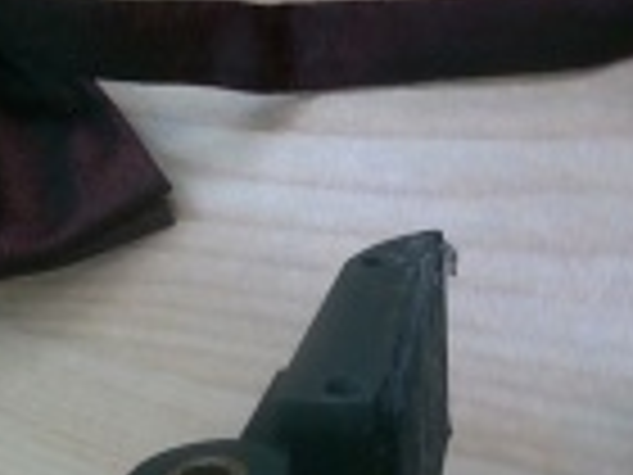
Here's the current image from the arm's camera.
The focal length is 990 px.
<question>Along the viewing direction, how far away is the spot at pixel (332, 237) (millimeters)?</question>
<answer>158 millimeters.</answer>
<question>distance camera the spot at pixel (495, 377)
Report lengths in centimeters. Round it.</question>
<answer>14 centimeters.</answer>
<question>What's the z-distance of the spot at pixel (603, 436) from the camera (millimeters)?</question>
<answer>136 millimeters.</answer>
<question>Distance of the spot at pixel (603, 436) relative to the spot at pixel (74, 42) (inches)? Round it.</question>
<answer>4 inches.</answer>
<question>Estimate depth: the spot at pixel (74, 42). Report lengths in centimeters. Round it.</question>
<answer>15 centimeters.</answer>
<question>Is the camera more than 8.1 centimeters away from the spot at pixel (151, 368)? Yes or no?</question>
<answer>Yes.</answer>
